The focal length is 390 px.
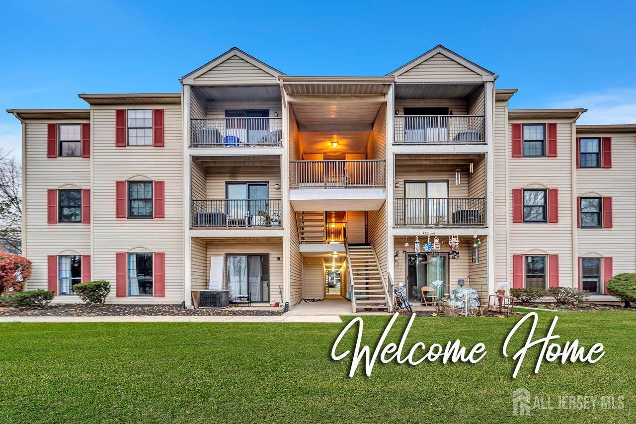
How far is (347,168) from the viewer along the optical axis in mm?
15469

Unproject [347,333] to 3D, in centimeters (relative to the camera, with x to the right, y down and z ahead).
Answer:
(65, 266, 862)

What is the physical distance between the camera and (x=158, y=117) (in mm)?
15383

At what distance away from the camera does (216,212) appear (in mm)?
14930

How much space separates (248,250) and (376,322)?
7.19 m

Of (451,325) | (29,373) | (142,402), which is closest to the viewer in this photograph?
(142,402)

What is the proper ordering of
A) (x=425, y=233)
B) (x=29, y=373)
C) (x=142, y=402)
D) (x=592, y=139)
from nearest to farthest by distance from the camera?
1. (x=142, y=402)
2. (x=29, y=373)
3. (x=425, y=233)
4. (x=592, y=139)

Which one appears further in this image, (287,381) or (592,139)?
(592,139)

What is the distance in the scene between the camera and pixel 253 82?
47.1 feet

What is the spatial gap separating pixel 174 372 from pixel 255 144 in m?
9.85

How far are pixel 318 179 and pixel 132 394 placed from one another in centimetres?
1104

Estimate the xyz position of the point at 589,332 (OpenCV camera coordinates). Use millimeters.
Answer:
(5922, 2622, 8602)

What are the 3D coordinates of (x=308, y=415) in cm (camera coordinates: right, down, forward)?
(-10, 230, 446)

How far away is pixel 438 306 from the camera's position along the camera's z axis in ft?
40.6

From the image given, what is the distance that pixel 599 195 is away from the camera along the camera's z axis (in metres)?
16.4

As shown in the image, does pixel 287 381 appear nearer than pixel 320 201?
Yes

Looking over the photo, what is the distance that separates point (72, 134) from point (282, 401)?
15.5 metres

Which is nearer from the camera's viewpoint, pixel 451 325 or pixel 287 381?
pixel 287 381

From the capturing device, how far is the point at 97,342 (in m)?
7.84

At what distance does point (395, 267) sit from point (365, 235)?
11.1ft

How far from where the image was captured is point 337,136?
18.3 metres

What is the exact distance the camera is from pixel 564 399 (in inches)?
192

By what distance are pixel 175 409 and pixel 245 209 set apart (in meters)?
11.3
